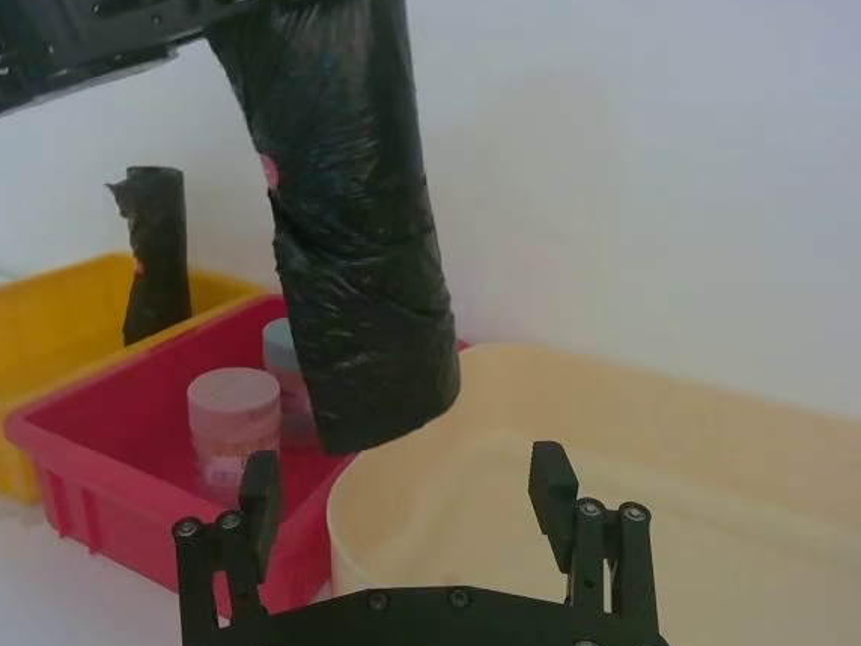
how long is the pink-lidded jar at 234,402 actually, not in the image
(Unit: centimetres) About 6.8 centimetres, I think.
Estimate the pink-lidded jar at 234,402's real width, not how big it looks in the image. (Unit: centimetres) About 4.5 centimetres across.
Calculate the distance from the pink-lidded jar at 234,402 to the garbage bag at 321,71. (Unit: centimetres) Around 19.5 centimetres, point to point.
